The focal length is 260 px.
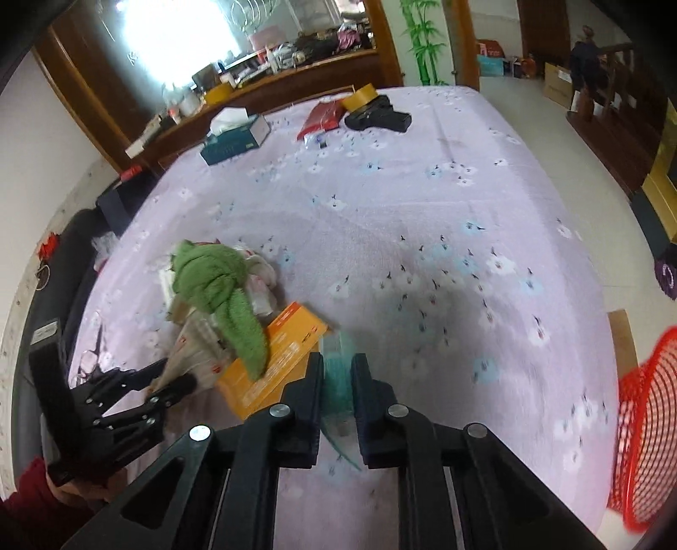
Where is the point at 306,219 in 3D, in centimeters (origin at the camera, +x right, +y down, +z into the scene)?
(-3.2, -8.7, 30.2)

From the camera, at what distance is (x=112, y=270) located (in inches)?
17.92

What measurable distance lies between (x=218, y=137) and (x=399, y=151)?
40.5 cm

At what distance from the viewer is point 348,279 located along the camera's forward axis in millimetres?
242

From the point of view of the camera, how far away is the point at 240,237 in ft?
1.080

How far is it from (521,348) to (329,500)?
186 mm

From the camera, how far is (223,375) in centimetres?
20.1

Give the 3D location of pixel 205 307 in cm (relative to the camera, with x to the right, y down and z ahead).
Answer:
(-10.2, 1.2, 19.0)

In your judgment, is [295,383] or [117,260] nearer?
[295,383]

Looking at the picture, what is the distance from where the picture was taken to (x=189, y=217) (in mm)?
415

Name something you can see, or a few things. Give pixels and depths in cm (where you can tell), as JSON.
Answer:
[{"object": "red basket", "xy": [647, 427]}, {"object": "thin teal wrapper", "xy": [339, 381], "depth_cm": 10.8}]

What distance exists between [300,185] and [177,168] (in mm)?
547

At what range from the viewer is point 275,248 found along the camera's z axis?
295 mm

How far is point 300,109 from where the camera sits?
51.1 cm

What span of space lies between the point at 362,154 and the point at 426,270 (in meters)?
0.225

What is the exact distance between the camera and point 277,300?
257 millimetres

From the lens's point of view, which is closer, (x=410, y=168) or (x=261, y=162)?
(x=410, y=168)

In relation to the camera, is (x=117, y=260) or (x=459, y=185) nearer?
(x=459, y=185)
